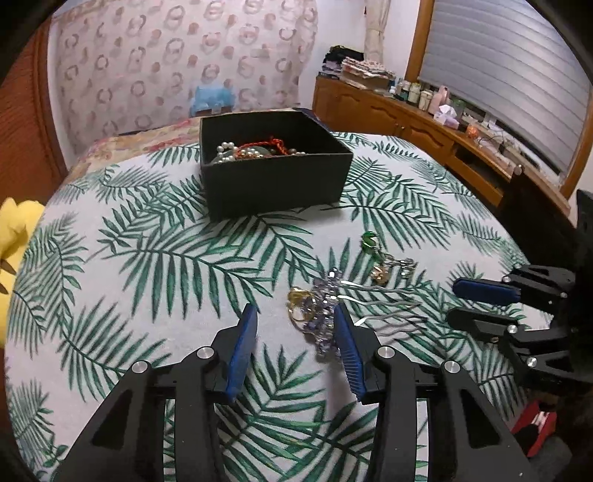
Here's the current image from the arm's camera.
Question: Of the black open box near (274,185) and the wooden cabinet near (407,118), which one is farther from the camera? Tell me briefly.
Answer: The wooden cabinet is further.

Question: Which sits in front relative to the camera, the leaf-print tablecloth near (148,259) or the green earring near (368,239)? Tell me briefly.
Answer: The leaf-print tablecloth is closest.

Question: If I'm looking through this camera, how far away is the spot at (403,309)? Tell me briefly.
Answer: Approximately 15.6 centimetres.

Question: i need the depth for the spot at (225,353)
Tell me briefly.
Answer: It's 7.9 centimetres away.

Question: I'd like to know which is nearer the camera: the spot at (174,230) or the spot at (417,156). Tell me briefly.
Answer: The spot at (174,230).

Question: If I'm looking through this camera, how far away is the spot at (389,264)? Tell me briefly.
Answer: 18.3 centimetres from the camera.

